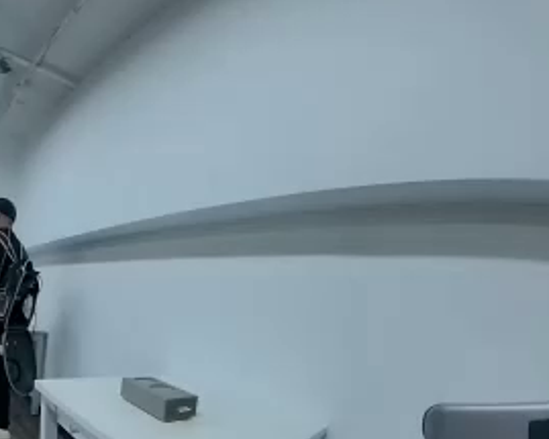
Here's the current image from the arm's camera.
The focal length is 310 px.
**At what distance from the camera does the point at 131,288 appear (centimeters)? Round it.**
The point at 131,288 sits about 159 centimeters away.

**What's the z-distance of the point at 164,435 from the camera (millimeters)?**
Approximately 571 millimeters.

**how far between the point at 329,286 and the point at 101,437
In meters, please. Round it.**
0.85 meters or so.

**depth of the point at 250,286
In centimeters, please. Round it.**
I'd estimate 122 centimeters.

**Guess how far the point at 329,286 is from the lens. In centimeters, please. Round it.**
Looks like 106 centimeters.

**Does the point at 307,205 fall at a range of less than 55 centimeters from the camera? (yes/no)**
no

